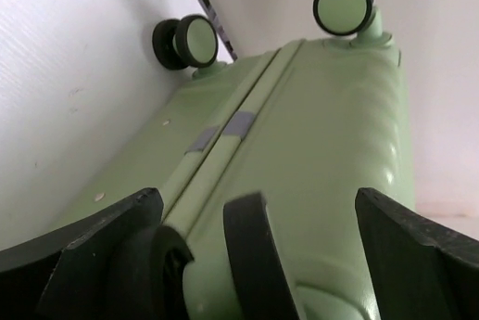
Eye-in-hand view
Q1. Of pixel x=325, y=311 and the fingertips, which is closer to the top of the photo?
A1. the fingertips

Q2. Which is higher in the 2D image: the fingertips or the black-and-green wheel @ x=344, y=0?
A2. the black-and-green wheel @ x=344, y=0

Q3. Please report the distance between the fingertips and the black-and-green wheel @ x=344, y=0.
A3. 25.2 centimetres

